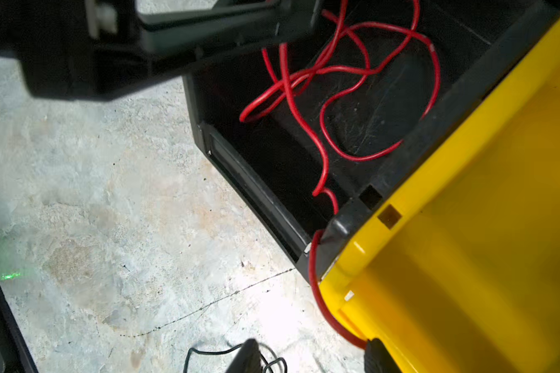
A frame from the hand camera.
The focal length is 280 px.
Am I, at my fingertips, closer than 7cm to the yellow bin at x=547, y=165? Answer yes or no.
no

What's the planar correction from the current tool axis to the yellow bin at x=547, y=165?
13.1cm right and 3.2cm up

